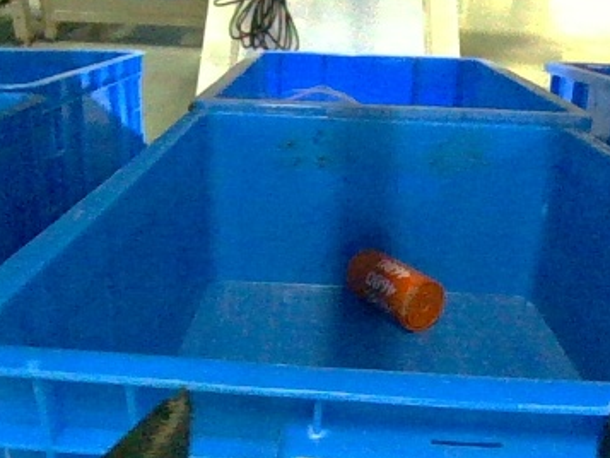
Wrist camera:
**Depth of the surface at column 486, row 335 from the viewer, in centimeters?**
55 cm

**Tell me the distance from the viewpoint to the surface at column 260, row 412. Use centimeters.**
19 cm

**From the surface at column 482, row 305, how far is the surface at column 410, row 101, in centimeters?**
51 cm

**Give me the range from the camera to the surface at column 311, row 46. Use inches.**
50 in

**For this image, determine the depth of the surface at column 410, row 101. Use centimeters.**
104 cm

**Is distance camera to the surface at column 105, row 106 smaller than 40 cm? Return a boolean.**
false

